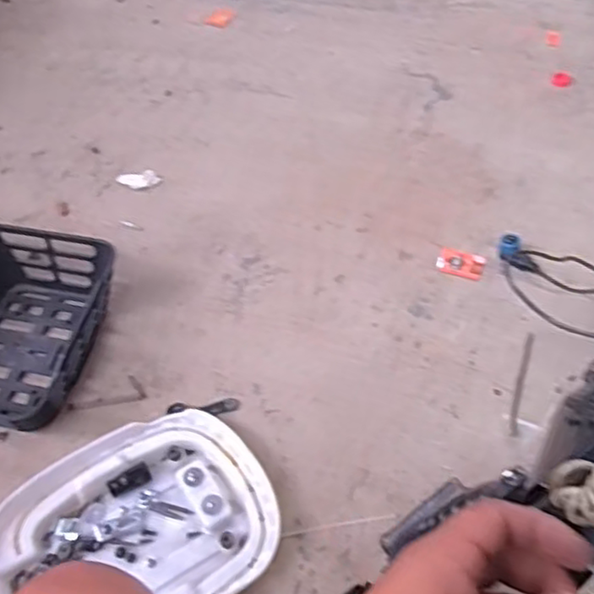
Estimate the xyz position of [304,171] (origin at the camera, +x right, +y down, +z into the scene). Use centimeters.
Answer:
(1.2, -23.7, 126.8)

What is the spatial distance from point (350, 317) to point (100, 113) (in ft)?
2.475

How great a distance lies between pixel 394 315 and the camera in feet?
3.434

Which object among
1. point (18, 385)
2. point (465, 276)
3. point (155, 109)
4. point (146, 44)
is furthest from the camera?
point (146, 44)

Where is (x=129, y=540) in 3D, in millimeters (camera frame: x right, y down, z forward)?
(-214, 311, 791)

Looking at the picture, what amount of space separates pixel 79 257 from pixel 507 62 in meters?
1.030

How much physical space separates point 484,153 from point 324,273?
0.439 meters

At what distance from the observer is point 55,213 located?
1211 mm

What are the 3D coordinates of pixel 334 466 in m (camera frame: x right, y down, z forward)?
(0.051, 0.233, 0.874)

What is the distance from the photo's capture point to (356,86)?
1460mm

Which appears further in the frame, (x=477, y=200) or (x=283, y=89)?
(x=283, y=89)

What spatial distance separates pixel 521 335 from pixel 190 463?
538 millimetres

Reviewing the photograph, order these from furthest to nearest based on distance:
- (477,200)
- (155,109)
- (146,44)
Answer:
(146,44) → (155,109) → (477,200)

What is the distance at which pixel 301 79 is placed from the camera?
1476mm

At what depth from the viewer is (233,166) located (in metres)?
1.283

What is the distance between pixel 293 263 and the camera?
1.122 meters

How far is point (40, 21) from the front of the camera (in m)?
1.643

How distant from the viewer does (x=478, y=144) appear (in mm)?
1325

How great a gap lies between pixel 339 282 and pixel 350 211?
0.173 meters

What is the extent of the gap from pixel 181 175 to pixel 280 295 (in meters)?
0.368

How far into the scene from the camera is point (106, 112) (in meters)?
1.415

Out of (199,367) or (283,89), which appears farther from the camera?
(283,89)
